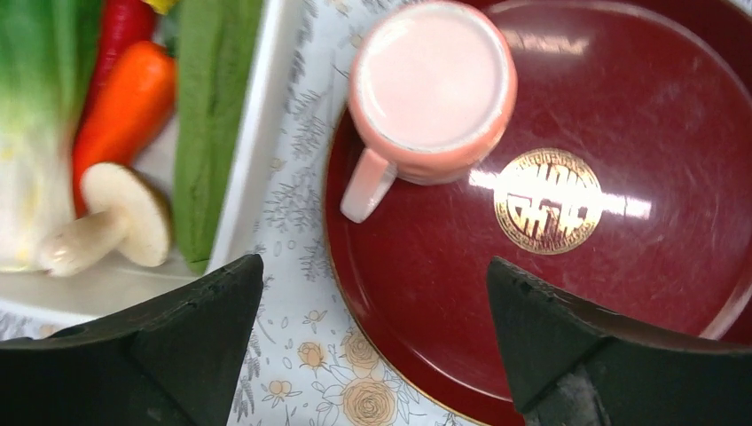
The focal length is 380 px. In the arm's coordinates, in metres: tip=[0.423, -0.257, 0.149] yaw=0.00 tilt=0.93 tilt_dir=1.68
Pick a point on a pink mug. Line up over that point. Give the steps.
Pink mug: pixel (432, 95)
Where the gripper would land: (399, 251)
Offset right in the picture: about 0.023 m
Offset up in the picture: about 0.078 m
Picture right, in the arm's axes = (cos(yaw), sin(yaw)) = (cos(0.00), sin(0.00)) = (1.000, 0.000)
Picture up, in the arm's axes = (-sin(yaw), cos(yaw)) = (0.000, 1.000)
Move = offset right * picture right + offset up * picture up = 0.023 * (1.000, 0.000) + 0.078 * (0.000, 1.000) = (0.023, 0.078) m
Target = tip + move = (0.423, -0.257) + (0.023, 0.078) = (0.446, -0.179) m
Length of the move = sqrt(0.023^2 + 0.078^2) = 0.081 m
Lined up before moving (within 0.02 m)? 0.081 >= 0.02, so no
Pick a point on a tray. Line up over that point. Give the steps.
Tray: pixel (633, 115)
Where the gripper would land: (399, 251)
Offset right in the picture: about 0.156 m
Offset up in the picture: about 0.091 m
Picture right, in the arm's axes = (cos(yaw), sin(yaw)) = (cos(0.00), sin(0.00)) = (1.000, 0.000)
Picture up, in the arm's axes = (-sin(yaw), cos(yaw)) = (0.000, 1.000)
Move = offset right * picture right + offset up * picture up = 0.156 * (1.000, 0.000) + 0.091 * (0.000, 1.000) = (0.156, 0.091) m
Target = tip + move = (0.423, -0.257) + (0.156, 0.091) = (0.579, -0.166) m
Length of the move = sqrt(0.156^2 + 0.091^2) = 0.181 m
Lined up before moving (within 0.02 m)? 0.181 >= 0.02, so no
